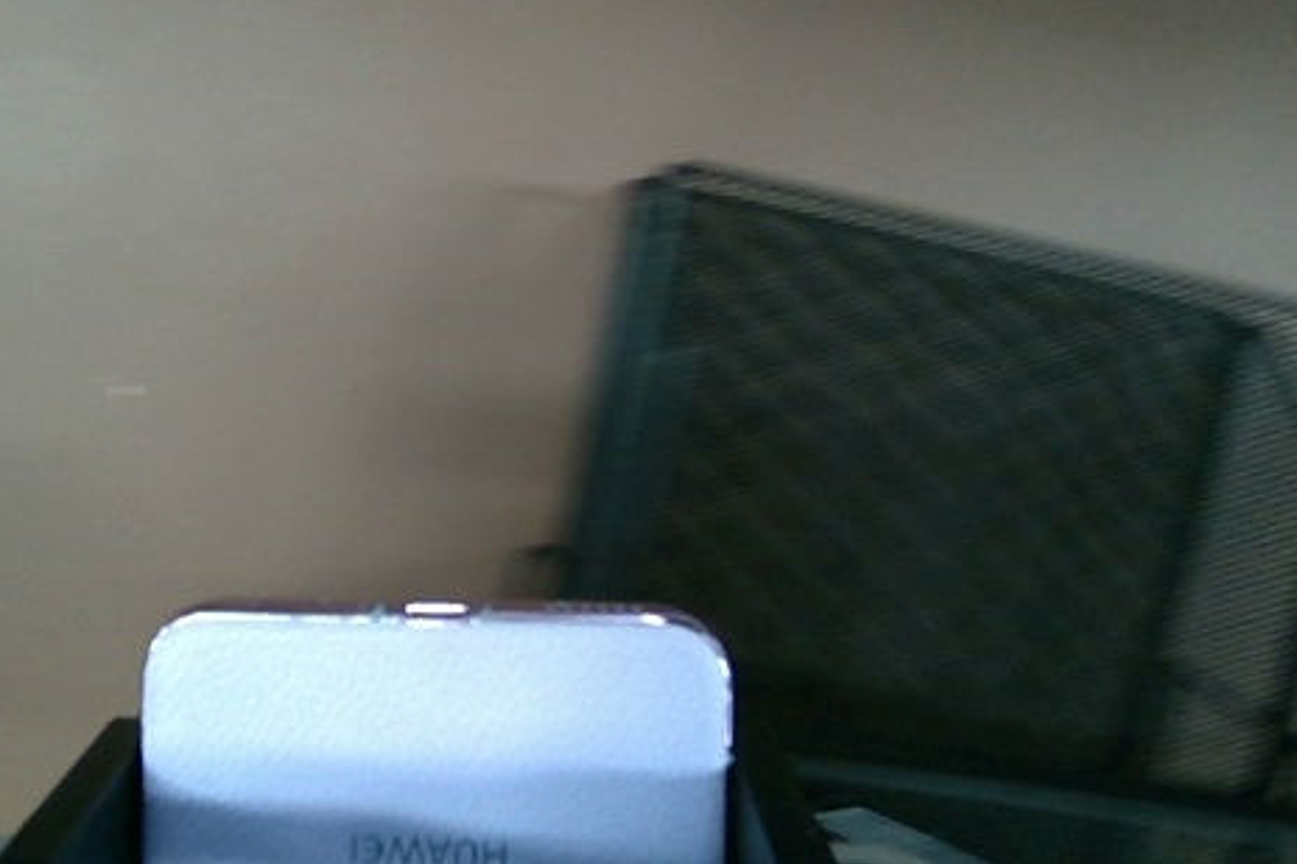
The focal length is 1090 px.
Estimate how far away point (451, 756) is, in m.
0.13
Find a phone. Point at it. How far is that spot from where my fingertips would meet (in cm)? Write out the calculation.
Where the fingertips would meet: pixel (450, 762), depth: about 16.4 cm
Phone: pixel (431, 817), depth: about 13.4 cm
Ahead = object depth - fingertip depth = 13.4 - 16.4 = -3.0 cm
Right of the fingertips: about 0.0 cm
Down from the fingertips: about -0.4 cm
Total distance = sqrt(ahead^2 + right^2 + down^2) = sqrt((-3.0)^2 + 0.0^2 + (-0.4)^2) = 3.0 cm
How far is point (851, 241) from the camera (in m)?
0.38
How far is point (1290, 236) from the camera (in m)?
0.40
